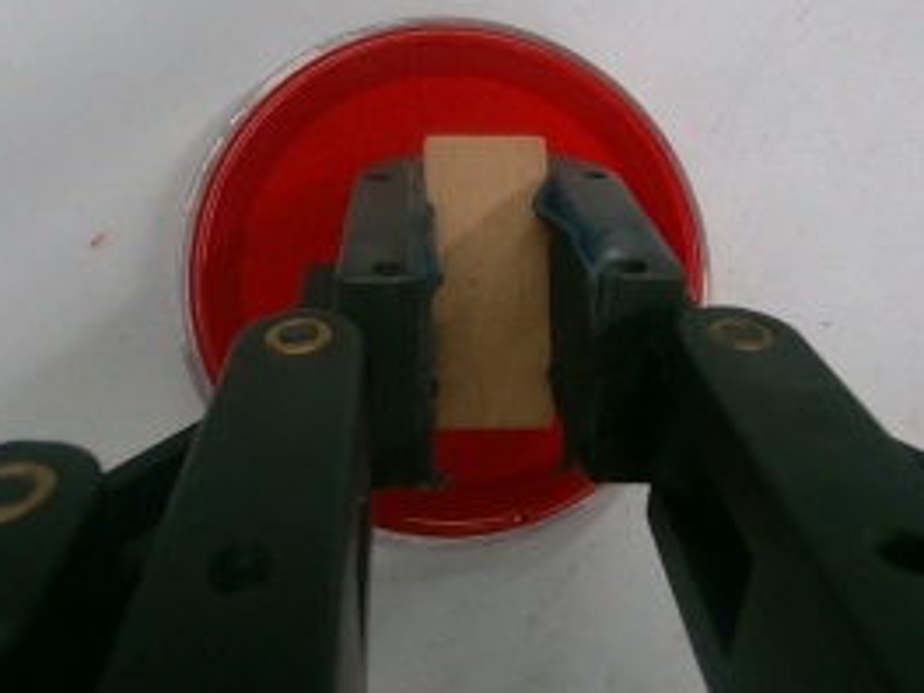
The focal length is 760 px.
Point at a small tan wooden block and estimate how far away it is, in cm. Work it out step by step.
Location: (484, 169)
Opposite edges: (484, 136), (492, 430)
Size in pixels = √((492 - 484)² + (430 - 136)²) = 294 px
True size ≈ 4.0 cm
Depth = focal length × true size / size in pixels = 760 × 4.0 / 294 = 10.3 cm
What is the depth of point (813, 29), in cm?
13.7
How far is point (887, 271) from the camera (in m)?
0.13
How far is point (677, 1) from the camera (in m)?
0.14
